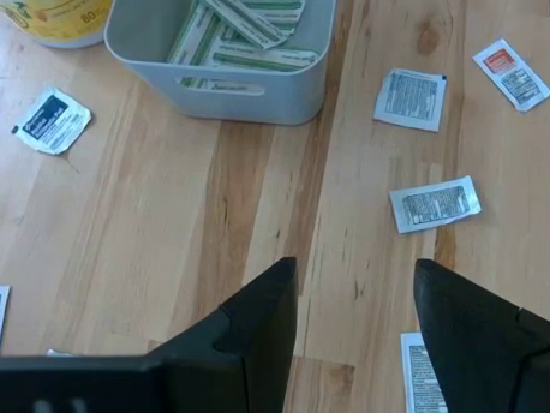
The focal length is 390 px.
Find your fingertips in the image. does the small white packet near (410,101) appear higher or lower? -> Higher
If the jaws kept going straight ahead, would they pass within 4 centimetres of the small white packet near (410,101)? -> No
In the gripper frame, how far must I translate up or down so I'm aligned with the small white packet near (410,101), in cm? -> Up: 3.2 centimetres
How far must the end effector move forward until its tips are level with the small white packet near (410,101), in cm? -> 22.1 centimetres
